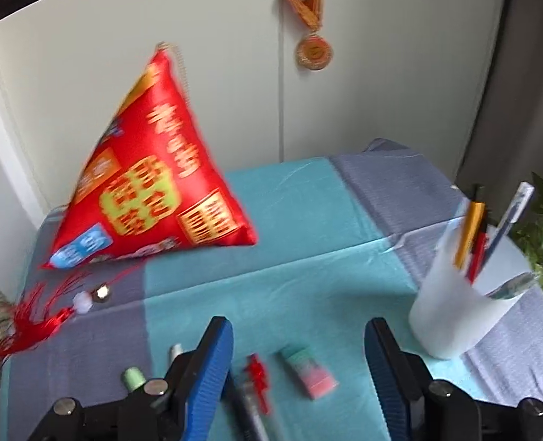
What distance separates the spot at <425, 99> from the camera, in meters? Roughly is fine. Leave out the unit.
0.66

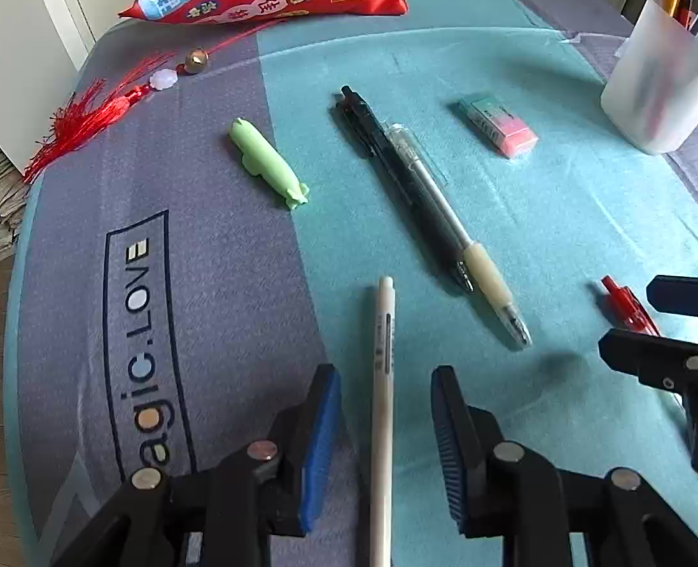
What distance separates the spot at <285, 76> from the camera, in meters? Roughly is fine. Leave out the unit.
0.22

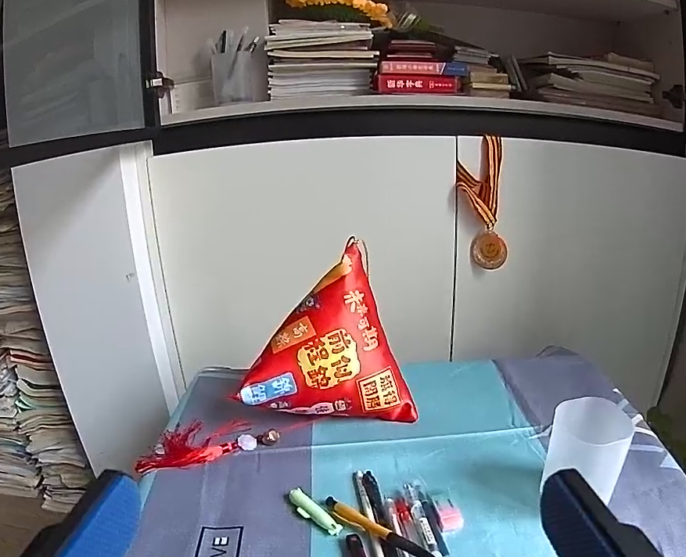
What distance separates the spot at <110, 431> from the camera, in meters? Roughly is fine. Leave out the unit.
0.86

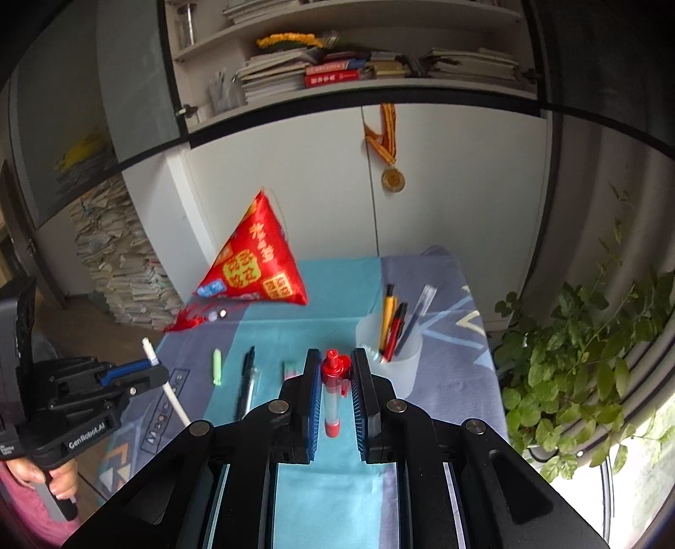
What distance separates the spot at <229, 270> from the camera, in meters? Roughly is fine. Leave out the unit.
0.41

